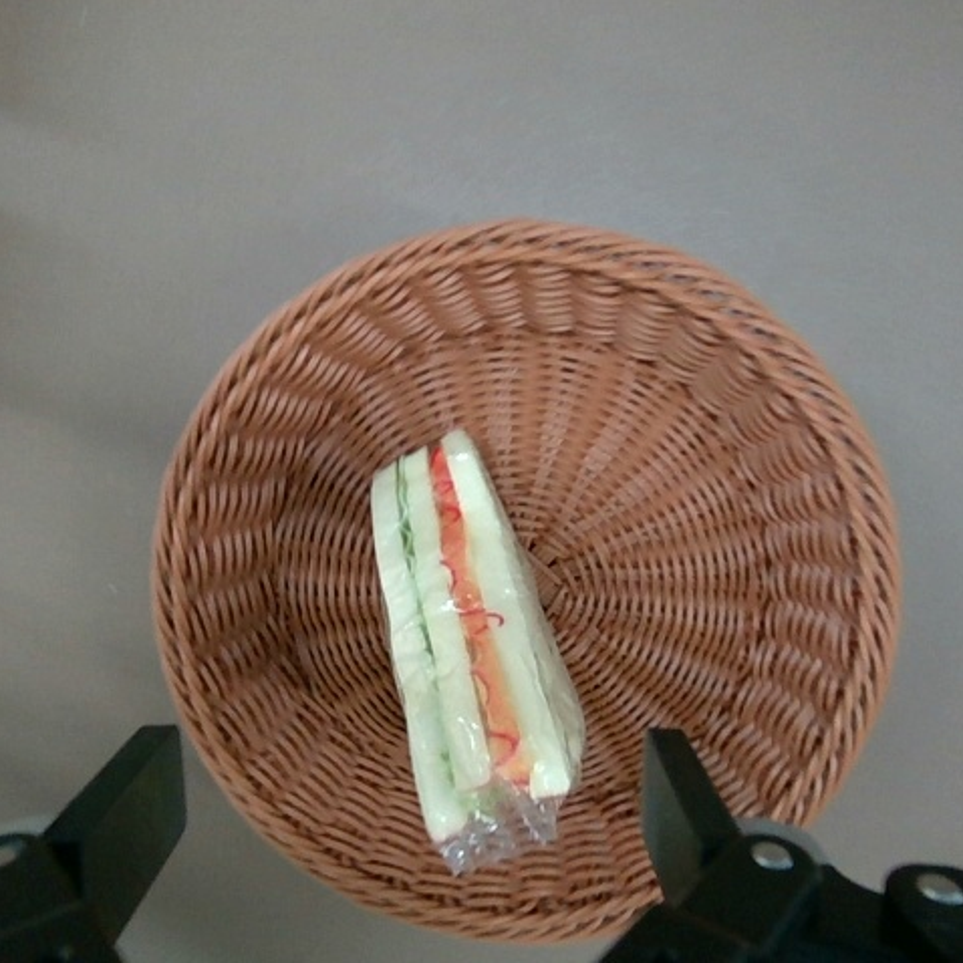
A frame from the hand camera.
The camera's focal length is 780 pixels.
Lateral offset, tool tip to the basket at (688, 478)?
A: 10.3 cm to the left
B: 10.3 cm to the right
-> B
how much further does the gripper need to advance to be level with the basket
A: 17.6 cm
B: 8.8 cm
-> A
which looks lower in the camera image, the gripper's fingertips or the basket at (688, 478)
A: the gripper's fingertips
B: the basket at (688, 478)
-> A
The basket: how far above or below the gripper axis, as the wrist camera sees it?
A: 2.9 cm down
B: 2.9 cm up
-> B
